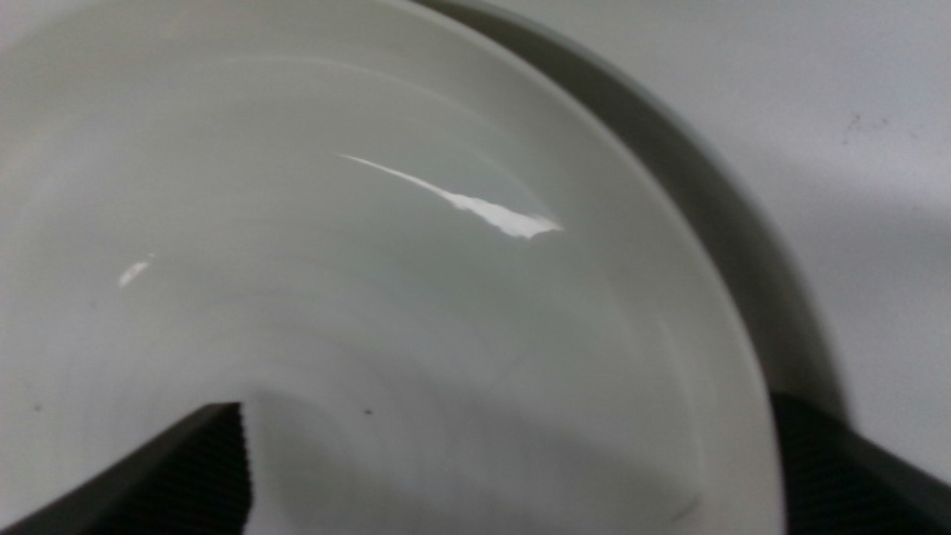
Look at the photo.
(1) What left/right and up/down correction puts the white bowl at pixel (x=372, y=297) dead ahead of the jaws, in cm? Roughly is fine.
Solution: left 3, up 2
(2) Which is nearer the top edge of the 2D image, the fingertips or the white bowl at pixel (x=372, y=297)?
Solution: the white bowl at pixel (x=372, y=297)
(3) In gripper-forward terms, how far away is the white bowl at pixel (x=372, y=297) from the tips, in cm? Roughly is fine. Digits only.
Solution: 2
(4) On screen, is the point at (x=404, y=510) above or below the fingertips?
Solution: below
